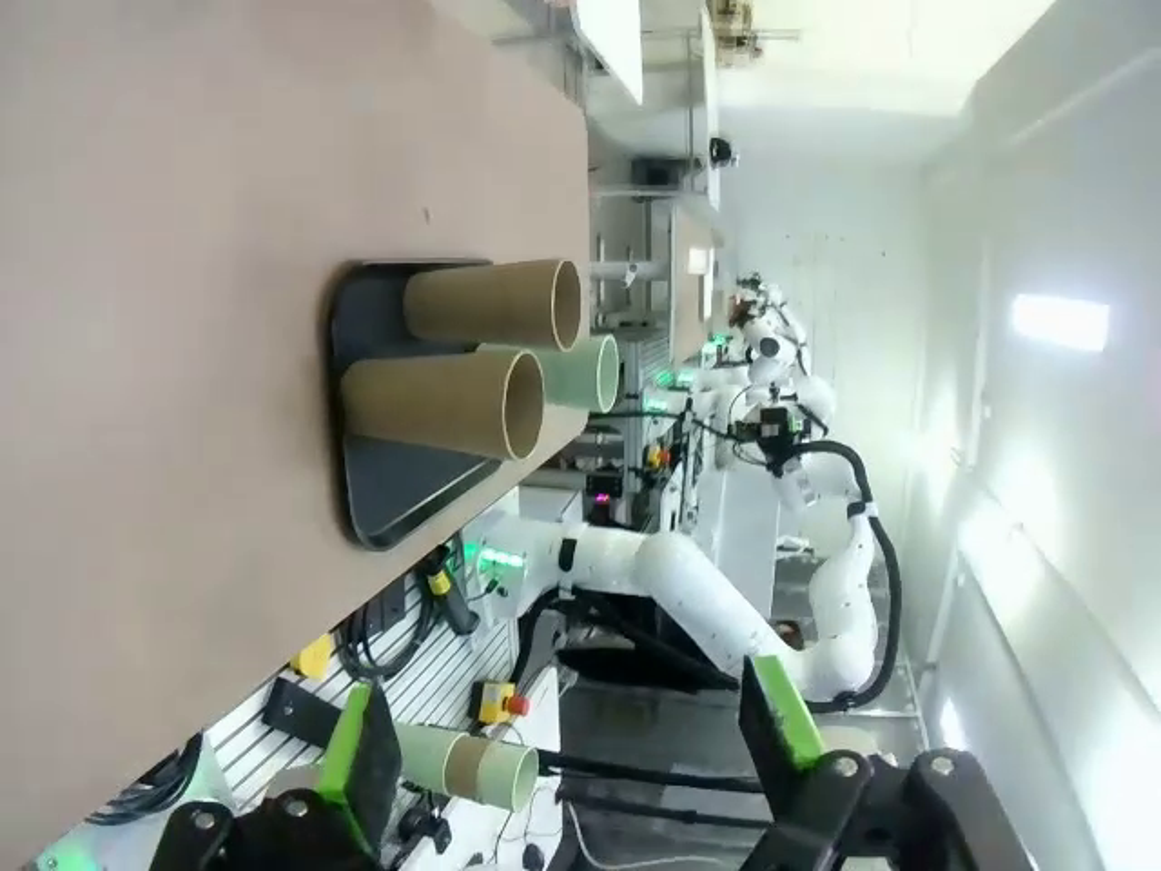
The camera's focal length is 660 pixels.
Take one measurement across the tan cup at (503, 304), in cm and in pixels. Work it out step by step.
True size ≈ 16.9 cm
Edges: (405, 304), (581, 304)
Size in pixels = 581 - 405 = 176 px
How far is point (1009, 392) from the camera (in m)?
3.36
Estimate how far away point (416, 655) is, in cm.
95.3
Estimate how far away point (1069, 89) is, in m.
2.24
